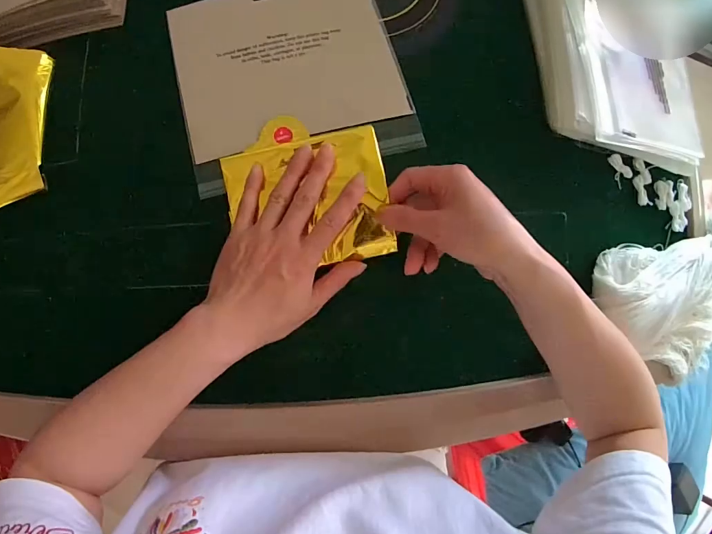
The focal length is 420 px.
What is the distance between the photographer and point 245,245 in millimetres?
308

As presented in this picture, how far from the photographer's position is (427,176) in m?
0.314

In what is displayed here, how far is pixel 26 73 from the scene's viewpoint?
0.273 metres

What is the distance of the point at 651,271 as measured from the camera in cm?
36.3

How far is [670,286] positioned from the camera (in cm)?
34.8

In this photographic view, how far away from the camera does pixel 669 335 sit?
390 mm

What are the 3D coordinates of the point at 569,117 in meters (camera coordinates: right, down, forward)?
(0.212, -0.143, 0.355)

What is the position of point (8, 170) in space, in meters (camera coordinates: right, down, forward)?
(-0.299, -0.086, 0.268)

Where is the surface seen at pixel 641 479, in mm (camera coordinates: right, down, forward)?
(212, 150, 223)

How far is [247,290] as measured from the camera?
295mm

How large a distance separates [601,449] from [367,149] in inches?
12.58

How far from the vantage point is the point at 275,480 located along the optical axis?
0.915ft

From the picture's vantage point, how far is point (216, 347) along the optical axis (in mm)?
289
